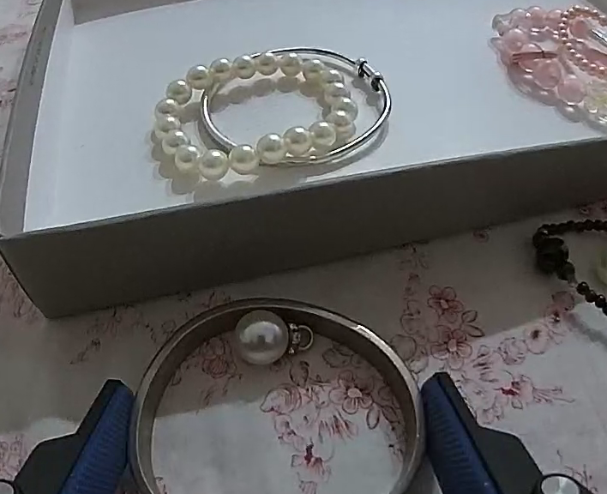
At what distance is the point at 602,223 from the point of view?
0.156m

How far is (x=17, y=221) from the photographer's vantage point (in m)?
0.122

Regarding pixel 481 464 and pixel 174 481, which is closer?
pixel 481 464

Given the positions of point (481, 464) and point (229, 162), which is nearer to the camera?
point (481, 464)

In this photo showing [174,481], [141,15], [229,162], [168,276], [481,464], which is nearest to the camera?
[481,464]

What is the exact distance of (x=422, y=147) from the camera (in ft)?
0.590

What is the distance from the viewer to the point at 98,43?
0.226 meters

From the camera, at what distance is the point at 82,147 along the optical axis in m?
0.177

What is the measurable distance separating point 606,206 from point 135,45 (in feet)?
0.687

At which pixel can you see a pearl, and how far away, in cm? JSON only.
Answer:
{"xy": [256, 340], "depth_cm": 12.9}

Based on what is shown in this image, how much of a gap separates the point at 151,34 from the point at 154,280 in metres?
0.151

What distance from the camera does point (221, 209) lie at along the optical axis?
118mm

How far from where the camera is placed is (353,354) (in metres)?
0.132

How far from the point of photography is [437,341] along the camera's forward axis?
0.135m

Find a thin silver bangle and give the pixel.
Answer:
(369, 78)

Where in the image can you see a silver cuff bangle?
(280, 442)

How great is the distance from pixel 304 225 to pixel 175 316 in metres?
0.042

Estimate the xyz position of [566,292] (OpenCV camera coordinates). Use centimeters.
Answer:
(7.9, 1.3, 14.5)

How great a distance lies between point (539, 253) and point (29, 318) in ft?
0.491

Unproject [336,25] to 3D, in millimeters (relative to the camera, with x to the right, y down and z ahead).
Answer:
(16, -105, 235)
